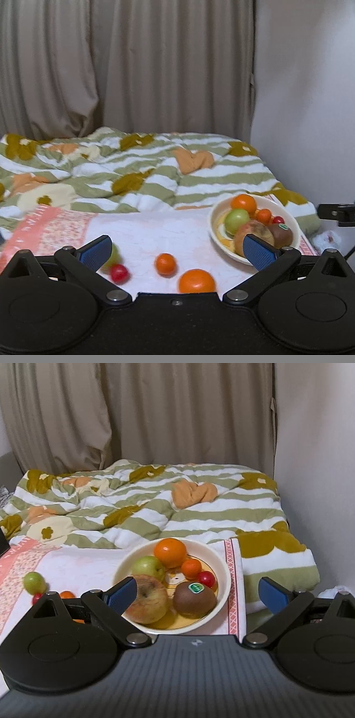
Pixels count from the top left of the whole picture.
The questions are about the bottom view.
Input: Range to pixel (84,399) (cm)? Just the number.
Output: 101.5
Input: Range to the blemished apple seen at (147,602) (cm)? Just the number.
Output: 26.2
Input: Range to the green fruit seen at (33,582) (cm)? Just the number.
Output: 33.2
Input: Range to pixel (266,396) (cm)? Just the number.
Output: 93.5
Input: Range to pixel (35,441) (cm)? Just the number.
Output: 124.0
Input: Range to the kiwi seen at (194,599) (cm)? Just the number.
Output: 28.2
